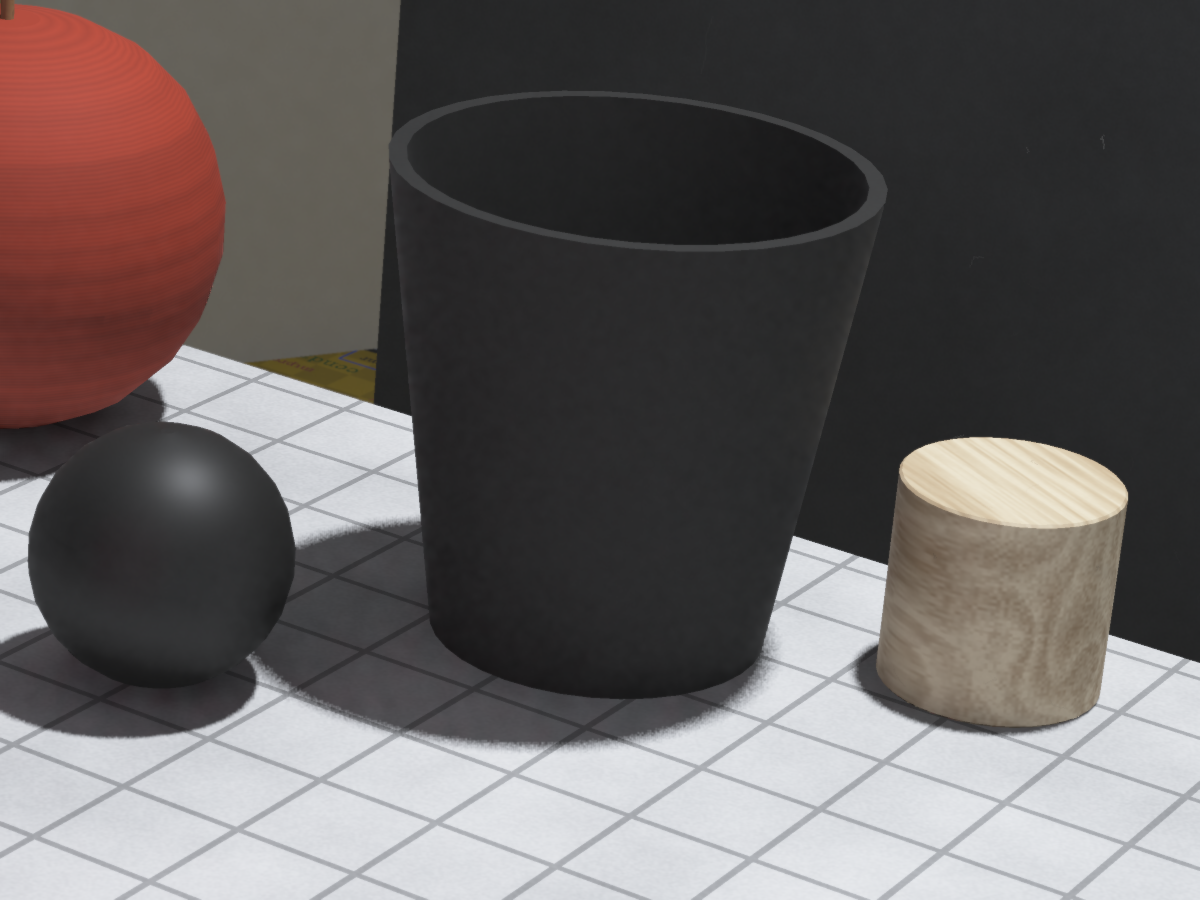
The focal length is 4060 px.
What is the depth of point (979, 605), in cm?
66.1
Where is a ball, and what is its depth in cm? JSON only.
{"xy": [161, 554], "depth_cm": 63.1}
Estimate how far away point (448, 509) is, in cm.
66.4
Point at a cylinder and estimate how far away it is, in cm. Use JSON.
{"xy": [1000, 581], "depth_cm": 65.9}
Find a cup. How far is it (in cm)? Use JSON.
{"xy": [619, 374], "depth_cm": 63.5}
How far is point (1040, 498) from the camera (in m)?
0.666
